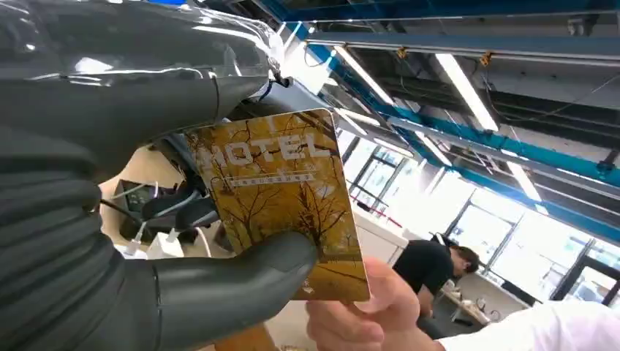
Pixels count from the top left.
How far is the spot at pixel [227, 254] from me, looking through this camera? Approx. 68 centimetres.
Answer this for the image: the spot at pixel [425, 287] closer to the camera than the spot at pixel [442, 322]? Yes.
Which is nearest the camera out of the spot at pixel [428, 262] and the spot at pixel [221, 254]? The spot at pixel [221, 254].
Distance, the spot at pixel [425, 287] to the spot at pixel [221, 254]? Approx. 152 centimetres.
